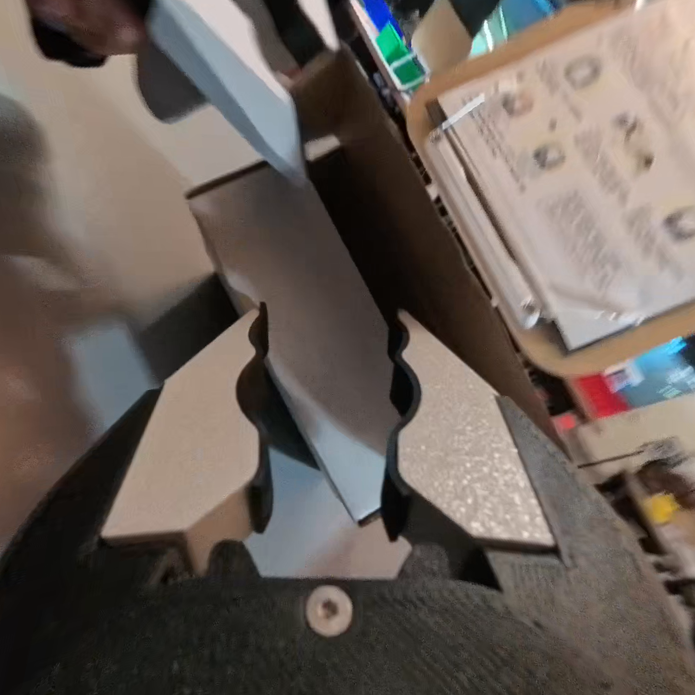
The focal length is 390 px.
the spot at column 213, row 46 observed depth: 11.4 centimeters.
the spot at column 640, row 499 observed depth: 355.9 centimeters.
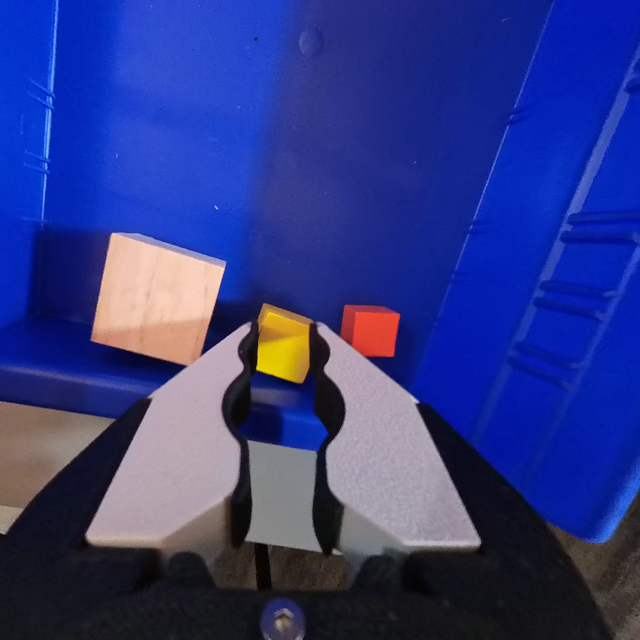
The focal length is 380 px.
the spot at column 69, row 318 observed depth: 16.1 centimeters.
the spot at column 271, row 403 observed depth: 13.6 centimeters.
